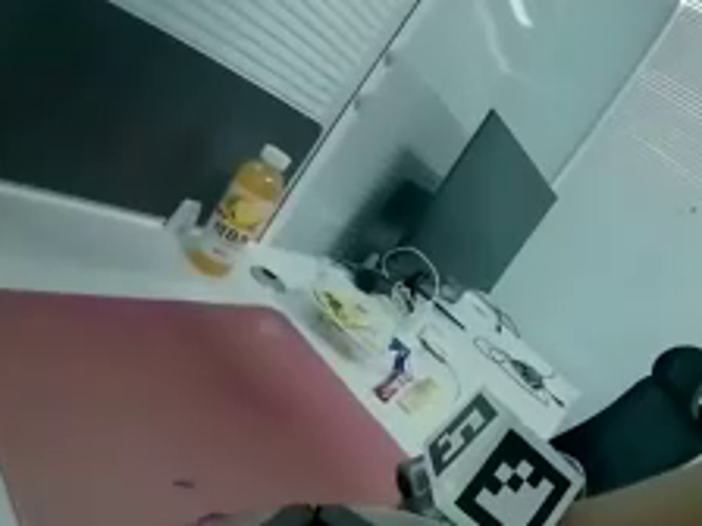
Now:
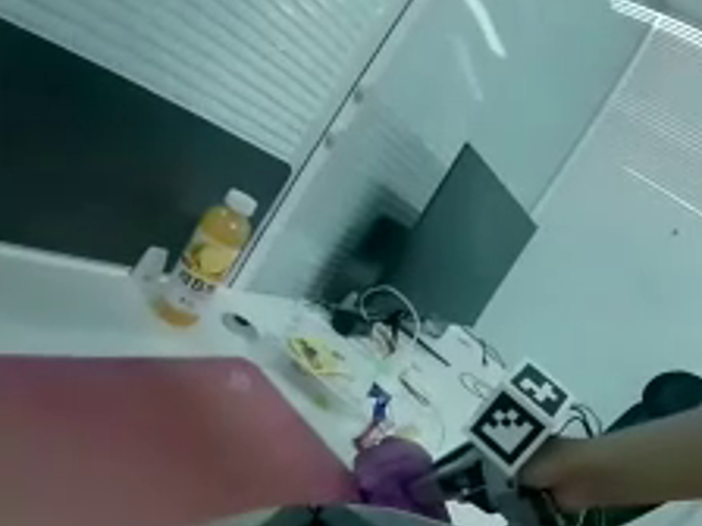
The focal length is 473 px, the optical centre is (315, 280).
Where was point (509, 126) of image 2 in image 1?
[533, 96]
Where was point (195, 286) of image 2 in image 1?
[230, 237]
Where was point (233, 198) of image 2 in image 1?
[268, 154]
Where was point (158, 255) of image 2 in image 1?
[192, 207]
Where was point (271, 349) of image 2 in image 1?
[298, 300]
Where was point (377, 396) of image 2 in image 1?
[397, 349]
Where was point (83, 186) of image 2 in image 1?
[124, 137]
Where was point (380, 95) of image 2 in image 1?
[409, 60]
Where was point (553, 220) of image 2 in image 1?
[573, 191]
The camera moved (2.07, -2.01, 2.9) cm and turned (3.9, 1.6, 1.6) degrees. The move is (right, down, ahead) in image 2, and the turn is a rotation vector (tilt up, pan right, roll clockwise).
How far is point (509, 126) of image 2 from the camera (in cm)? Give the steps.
Match in image 1: (533, 96)
Lens distortion: too large to triangulate
Depth ≈ 124.1 cm
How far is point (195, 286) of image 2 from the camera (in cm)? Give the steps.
Match in image 1: (230, 237)
Lens distortion: small
Without the rotation = (230, 237) rotated by (-3.9, -1.6, -1.6) degrees = (216, 272)
Shift in x = 216 - 195 = 21 px
Pixels from centre = 216 - 315 = -99 px
Depth = (focal length · move right - pixels from centre · move ahead) / shift = (473 · 2.07 - (-99) · 2.9) / 21 = (979.11 - (-287.1)) / 21 = 1266.21 / 21 = 60.3 cm
